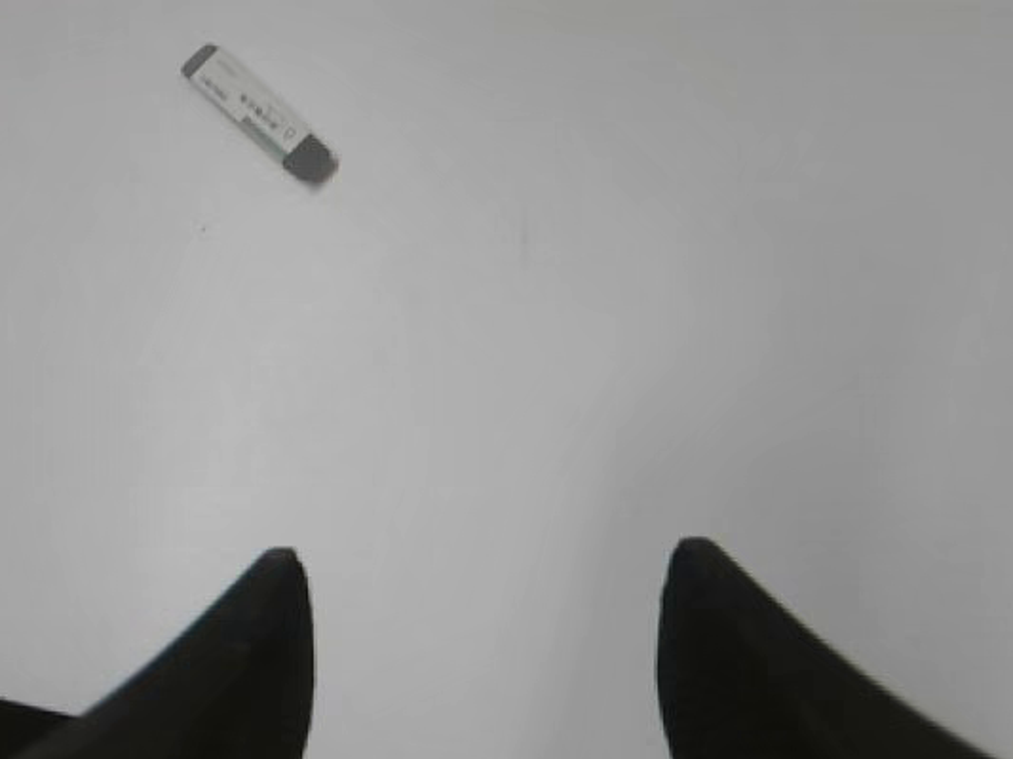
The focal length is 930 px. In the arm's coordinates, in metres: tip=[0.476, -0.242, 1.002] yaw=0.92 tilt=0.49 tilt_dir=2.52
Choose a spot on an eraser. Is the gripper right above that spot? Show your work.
Eraser: at (263, 115)
Spot straight below the gripper: (488, 529)
Offset right in the image ~ -0.078 m
Offset up in the image ~ 0.149 m
Image right, in the arm's axes = (cos(yaw), sin(yaw)) = (cos(0.92), sin(0.92)) = (0.606, 0.796)
Image up, in the arm's axes = (-sin(yaw), cos(yaw)) = (-0.796, 0.606)
Move = offset right * image right + offset up * image up = -0.078 * (0.606, 0.796) + 0.149 * (-0.796, 0.606) = (-0.166, 0.028) m
Goal = tip + move = (0.476, -0.242) + (-0.166, 0.028) = (0.310, -0.214) m
Distance to move = sqrt((-0.166)**2 + 0.028**2) = 0.168 m
Lined up (within 0.02 m)? 0.168 >= 0.02, so no
